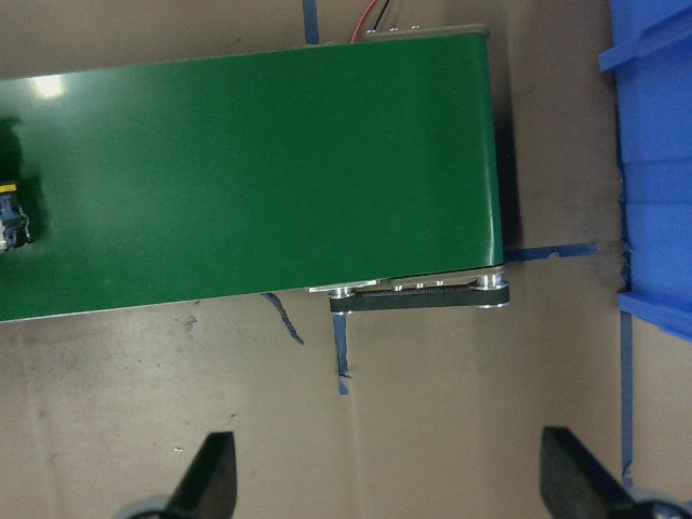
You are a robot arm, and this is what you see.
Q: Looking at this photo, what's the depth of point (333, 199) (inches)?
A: Roughly 12.7 in.
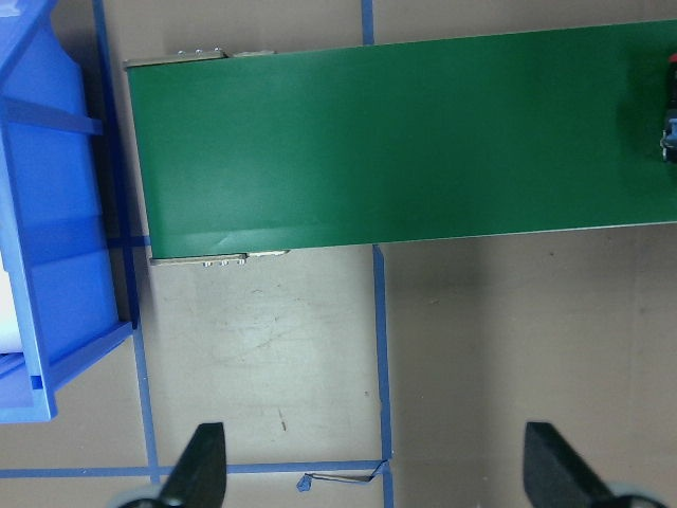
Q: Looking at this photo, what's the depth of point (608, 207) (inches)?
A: Roughly 14.9 in.
